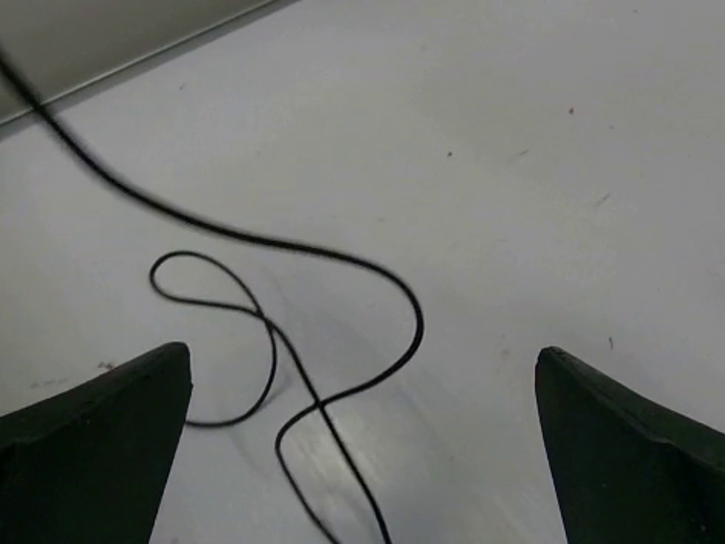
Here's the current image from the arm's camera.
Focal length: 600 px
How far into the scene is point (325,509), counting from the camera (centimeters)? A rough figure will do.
The depth is 26cm.
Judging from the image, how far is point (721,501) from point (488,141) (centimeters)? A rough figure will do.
36cm
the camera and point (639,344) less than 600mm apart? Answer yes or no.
Yes
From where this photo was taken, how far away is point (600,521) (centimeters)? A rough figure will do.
Depth: 10cm.
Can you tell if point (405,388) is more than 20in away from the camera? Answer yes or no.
No
